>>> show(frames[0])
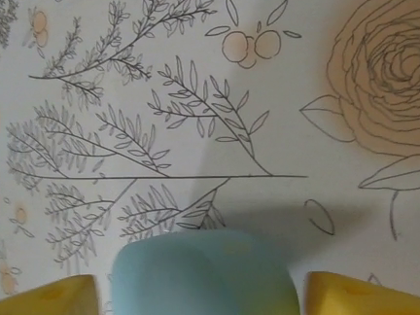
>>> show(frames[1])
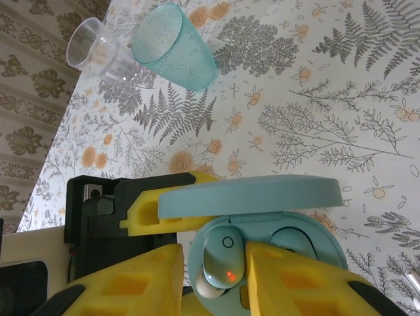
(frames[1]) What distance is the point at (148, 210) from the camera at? Roughly 4.6 inches from the viewpoint.
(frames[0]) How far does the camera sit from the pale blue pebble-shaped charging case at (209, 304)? About 3.5 inches from the camera.
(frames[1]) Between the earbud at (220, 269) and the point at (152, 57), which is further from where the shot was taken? The point at (152, 57) is deeper.
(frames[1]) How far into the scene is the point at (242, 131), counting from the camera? I'd say 12.6 inches.
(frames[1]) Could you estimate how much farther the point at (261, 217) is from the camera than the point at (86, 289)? Estimated 1.4 inches.
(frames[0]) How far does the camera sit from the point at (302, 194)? The camera is 4.2 inches from the point at (302, 194).
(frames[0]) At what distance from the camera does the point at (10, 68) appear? Roughly 7.3 inches from the viewpoint.
